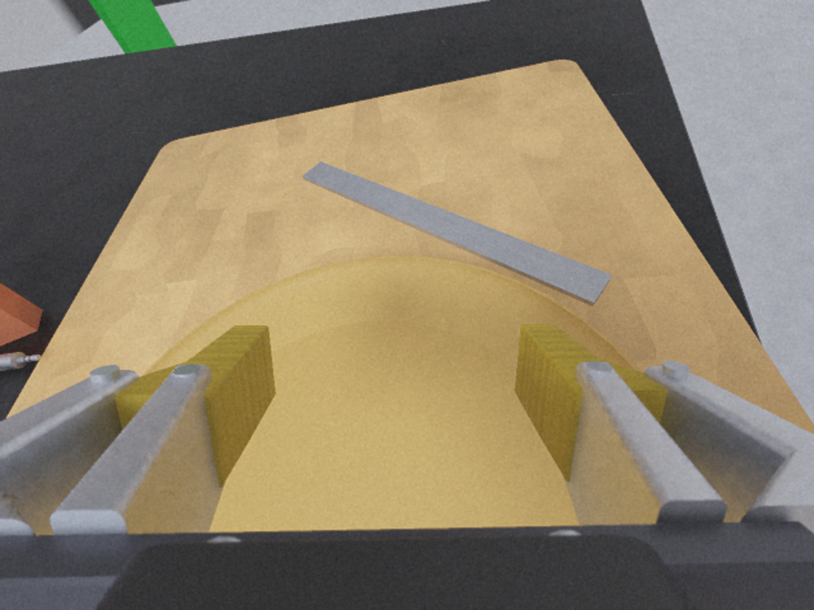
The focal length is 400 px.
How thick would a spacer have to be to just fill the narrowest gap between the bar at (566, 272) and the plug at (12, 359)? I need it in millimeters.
~201 millimeters.
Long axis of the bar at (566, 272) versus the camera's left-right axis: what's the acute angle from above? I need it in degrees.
~40 degrees.
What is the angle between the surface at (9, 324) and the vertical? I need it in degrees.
~0 degrees.
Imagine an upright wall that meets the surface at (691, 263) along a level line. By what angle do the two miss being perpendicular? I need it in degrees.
~0 degrees.
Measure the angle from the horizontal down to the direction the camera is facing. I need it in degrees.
~52 degrees.
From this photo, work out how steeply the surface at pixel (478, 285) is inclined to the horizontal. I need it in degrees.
~30 degrees.
